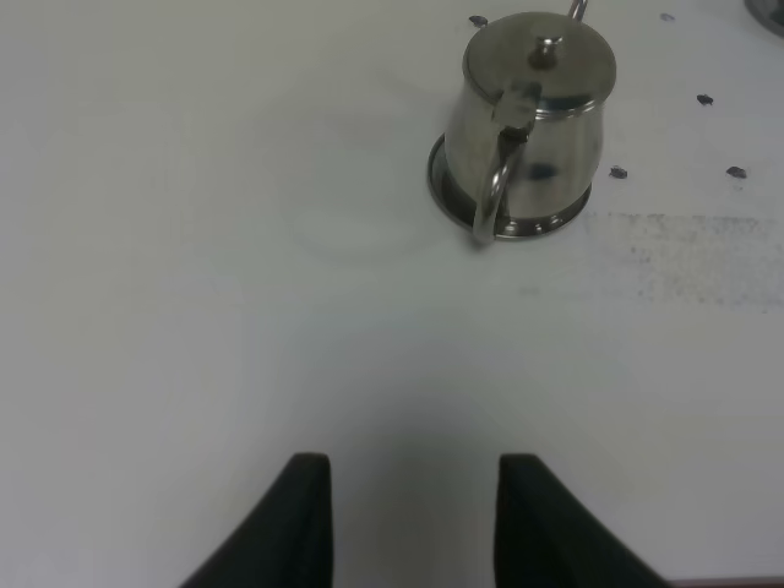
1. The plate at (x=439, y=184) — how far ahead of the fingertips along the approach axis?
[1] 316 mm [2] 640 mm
[1] 316 mm
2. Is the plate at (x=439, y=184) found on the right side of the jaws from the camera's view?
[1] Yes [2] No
[1] Yes
